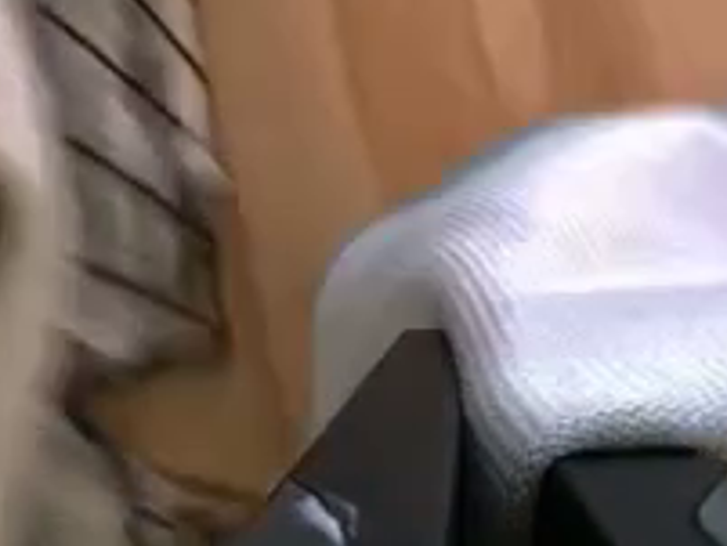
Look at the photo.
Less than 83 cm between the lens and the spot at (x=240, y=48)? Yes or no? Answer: Yes.
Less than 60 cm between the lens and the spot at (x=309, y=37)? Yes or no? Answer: Yes.
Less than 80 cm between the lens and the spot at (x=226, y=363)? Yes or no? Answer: Yes.
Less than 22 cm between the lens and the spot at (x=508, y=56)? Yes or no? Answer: No.
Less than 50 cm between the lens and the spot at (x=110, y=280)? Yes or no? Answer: Yes.
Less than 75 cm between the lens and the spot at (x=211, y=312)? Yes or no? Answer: Yes.
